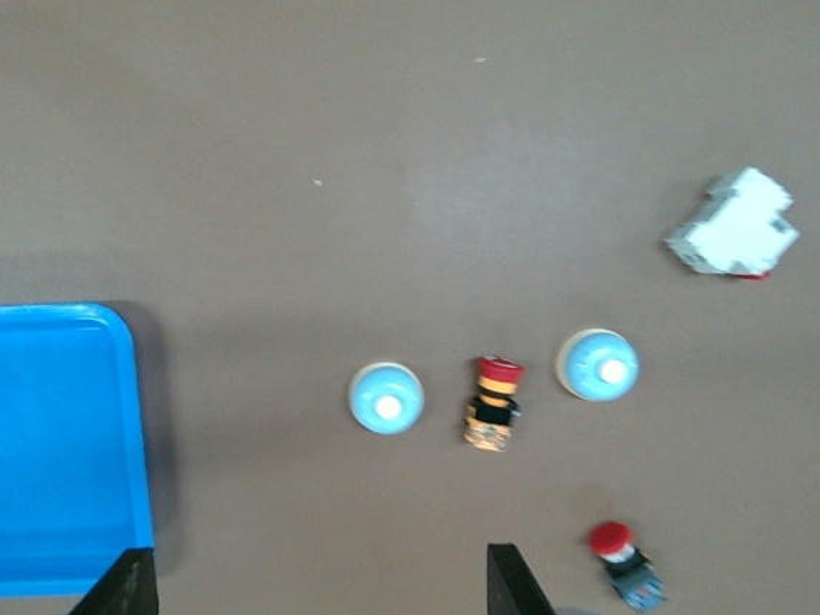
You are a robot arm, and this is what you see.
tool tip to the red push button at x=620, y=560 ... 44 cm
